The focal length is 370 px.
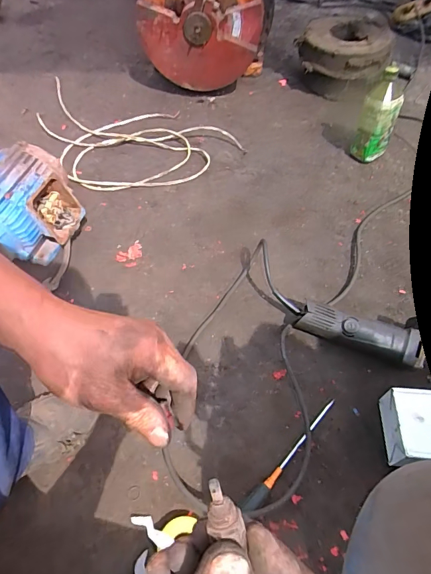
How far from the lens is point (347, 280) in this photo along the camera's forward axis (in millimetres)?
789

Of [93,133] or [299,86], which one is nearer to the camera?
[93,133]

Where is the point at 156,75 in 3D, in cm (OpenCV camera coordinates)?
(-18.8, -67.8, 119.8)

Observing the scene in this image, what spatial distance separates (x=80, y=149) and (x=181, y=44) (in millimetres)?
406

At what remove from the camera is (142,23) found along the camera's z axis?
1030 millimetres

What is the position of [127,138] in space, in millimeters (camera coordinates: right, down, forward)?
(-244, -412, 1037)

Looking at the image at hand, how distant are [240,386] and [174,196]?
504 mm

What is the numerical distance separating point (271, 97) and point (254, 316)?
811mm

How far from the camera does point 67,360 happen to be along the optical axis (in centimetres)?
23.6

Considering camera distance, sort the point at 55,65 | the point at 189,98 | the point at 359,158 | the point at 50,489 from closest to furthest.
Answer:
the point at 50,489 < the point at 359,158 < the point at 189,98 < the point at 55,65

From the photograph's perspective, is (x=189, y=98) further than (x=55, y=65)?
No

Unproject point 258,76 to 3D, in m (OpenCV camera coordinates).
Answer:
(0.144, -0.707, 1.253)

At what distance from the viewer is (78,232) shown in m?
0.870

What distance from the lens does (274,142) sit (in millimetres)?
1067

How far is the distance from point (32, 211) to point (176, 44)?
26.83 inches

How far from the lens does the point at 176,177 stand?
0.955 meters

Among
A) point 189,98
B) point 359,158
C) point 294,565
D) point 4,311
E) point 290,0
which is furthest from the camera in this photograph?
point 290,0

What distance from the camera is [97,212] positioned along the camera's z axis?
89.7cm

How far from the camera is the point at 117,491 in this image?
1.852 feet

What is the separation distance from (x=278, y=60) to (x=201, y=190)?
0.782 m

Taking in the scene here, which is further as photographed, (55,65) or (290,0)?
(290,0)

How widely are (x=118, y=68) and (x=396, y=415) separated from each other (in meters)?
1.335

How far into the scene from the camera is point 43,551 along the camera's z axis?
52.1 cm
